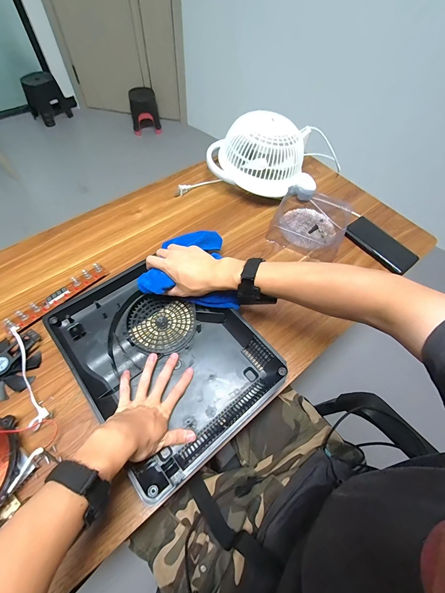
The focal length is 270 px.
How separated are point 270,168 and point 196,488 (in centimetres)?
72.4

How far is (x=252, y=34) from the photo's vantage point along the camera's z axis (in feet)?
4.028

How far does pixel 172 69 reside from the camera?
2100mm

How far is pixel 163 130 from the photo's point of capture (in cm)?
240.1

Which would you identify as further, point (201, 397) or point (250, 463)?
point (250, 463)

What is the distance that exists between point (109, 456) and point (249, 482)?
0.389 metres

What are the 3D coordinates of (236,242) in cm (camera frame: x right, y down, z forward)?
(3.4, -13.0, 64.8)

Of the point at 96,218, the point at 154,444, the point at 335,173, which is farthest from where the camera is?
the point at 335,173

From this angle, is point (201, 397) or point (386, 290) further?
point (201, 397)

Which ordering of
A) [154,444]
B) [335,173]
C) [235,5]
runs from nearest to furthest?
[154,444]
[335,173]
[235,5]

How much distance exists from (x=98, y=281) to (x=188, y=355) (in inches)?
10.10

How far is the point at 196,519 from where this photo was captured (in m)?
0.517

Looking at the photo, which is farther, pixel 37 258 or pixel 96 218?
pixel 96 218

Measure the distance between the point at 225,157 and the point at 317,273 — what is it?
493 mm

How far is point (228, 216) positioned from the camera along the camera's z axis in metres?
0.681

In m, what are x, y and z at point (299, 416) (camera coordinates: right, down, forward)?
(0.172, 0.267, 0.605)

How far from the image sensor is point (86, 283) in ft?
1.815

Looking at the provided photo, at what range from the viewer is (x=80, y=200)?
2081 mm

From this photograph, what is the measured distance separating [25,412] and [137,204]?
1.643ft

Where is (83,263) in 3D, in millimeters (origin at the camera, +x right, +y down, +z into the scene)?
(-302, -71, 590)

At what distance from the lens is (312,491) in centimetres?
51.0

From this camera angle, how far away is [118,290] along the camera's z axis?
1.680 feet

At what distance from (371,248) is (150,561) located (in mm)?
777
